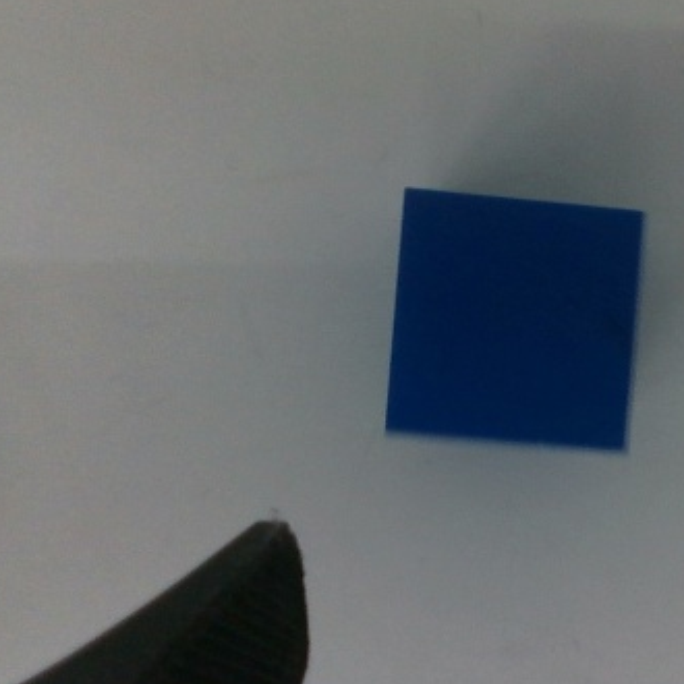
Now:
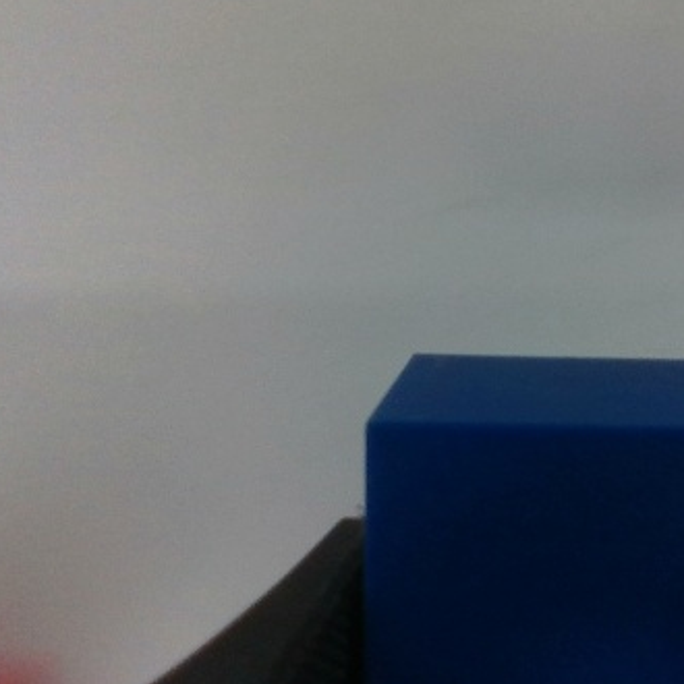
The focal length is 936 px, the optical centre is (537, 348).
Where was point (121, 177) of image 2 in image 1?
out of view
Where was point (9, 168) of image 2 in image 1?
out of view
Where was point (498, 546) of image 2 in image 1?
moved
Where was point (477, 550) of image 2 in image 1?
moved
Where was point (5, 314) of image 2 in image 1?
out of view
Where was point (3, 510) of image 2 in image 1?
out of view
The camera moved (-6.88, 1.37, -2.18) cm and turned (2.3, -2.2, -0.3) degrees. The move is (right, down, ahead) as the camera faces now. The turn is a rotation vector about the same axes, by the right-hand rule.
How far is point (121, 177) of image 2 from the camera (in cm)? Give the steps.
In image 1: out of view, so can't triangulate
Estimated depth: about 25.8 cm
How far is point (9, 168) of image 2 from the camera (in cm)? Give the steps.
In image 1: out of view, so can't triangulate
Estimated depth: about 25.8 cm
